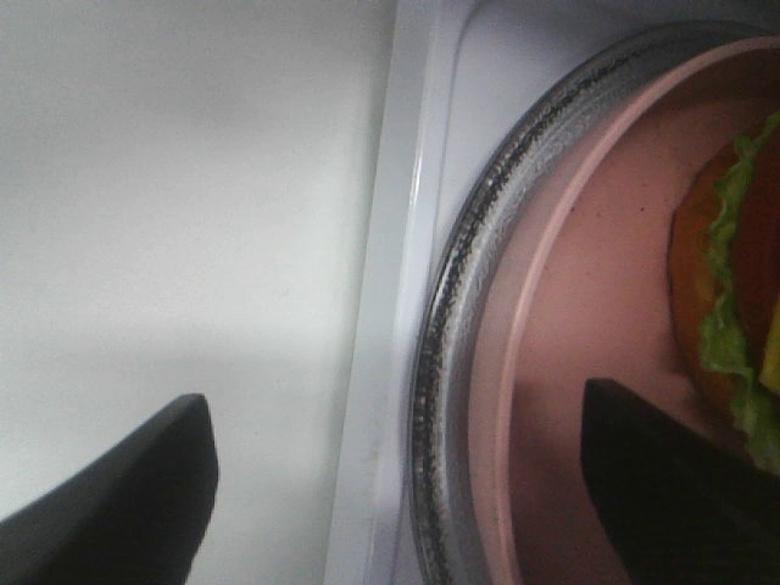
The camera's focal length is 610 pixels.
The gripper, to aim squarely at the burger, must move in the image up.
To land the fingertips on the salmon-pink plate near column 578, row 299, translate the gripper 2 in to the right, 0 in up and 3 in forward.
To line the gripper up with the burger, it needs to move 3 in to the right.
